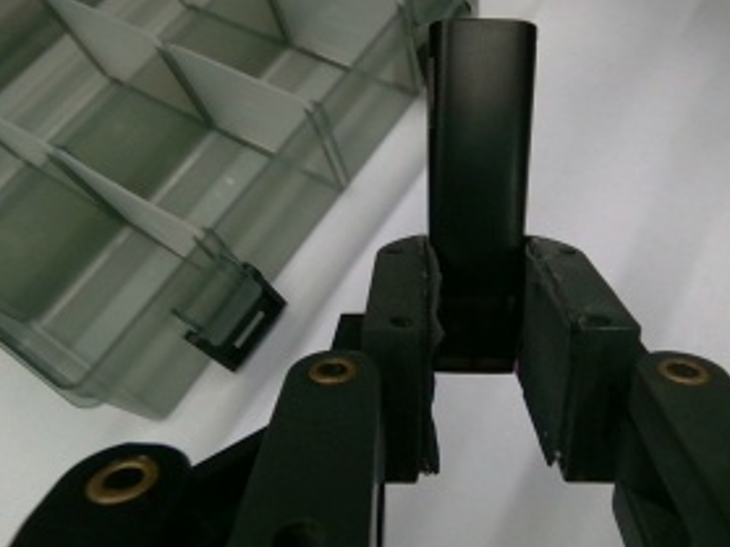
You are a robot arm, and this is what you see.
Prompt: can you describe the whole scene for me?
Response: two black gripper fingers with brass-coloured pivots reach in from the bottom, on either side of a smooth black rectangular object. to the left is a translucent grey-green plastic organizer with dividers and a black clasp on its edge. it all sits over a plain pale surface.

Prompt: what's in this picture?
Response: a black gripper is around a dark rectangular object, with a see-through plastic box with compartments next to it on a white surface.

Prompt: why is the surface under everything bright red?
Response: it's not red, it's white or pale grey.

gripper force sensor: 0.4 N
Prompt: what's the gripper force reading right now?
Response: 0.4 N

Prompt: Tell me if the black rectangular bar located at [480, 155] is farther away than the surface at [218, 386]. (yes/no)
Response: No

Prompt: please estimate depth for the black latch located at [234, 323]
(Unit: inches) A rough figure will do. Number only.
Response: 7

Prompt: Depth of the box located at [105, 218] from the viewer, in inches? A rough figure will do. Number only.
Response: 8

